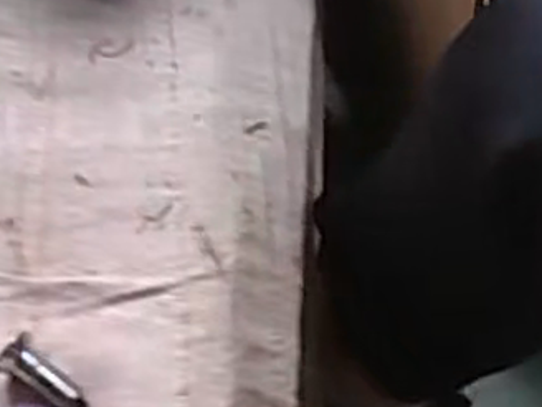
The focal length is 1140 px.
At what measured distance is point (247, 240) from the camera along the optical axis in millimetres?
509

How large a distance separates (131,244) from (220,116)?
0.254ft

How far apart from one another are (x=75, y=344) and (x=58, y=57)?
0.16 m

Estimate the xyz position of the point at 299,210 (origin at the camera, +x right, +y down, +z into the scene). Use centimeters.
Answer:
(1.4, 0.3, 53.6)

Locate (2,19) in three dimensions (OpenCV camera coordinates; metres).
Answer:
(-0.136, -0.094, 0.595)

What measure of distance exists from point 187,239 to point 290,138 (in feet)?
0.25

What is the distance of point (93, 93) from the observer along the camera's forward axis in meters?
0.56

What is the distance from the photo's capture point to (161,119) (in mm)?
546

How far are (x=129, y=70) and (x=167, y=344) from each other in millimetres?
154

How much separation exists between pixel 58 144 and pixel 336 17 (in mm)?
369

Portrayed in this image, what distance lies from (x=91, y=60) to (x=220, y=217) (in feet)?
0.39

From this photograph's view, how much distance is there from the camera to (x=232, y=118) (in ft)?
1.79

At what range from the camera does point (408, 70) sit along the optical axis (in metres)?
0.92

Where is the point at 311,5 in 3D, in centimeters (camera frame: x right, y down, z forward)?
(2.1, -10.5, 60.3)

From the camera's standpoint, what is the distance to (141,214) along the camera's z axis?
518 mm

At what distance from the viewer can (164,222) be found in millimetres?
515

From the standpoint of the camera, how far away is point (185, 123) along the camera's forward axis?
541 millimetres

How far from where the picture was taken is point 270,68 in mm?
569
